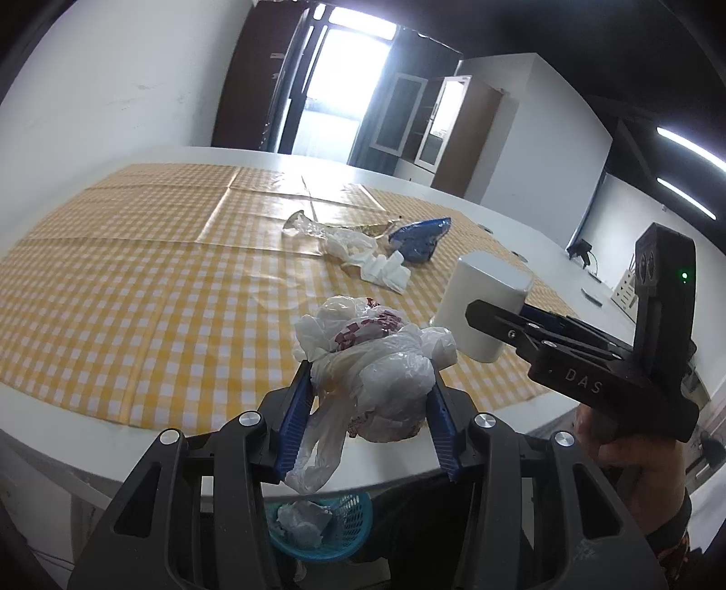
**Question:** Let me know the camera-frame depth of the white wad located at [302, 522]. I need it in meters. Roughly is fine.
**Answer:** roughly 0.57 meters

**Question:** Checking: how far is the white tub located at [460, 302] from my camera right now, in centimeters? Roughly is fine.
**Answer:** roughly 18 centimeters

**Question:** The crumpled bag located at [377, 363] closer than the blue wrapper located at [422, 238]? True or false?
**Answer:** true

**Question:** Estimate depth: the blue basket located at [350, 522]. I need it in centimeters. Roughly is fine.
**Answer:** roughly 57 centimeters

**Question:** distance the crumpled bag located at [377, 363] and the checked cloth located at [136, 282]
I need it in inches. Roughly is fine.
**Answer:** roughly 12 inches

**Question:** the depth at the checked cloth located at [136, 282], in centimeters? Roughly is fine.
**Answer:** roughly 23 centimeters

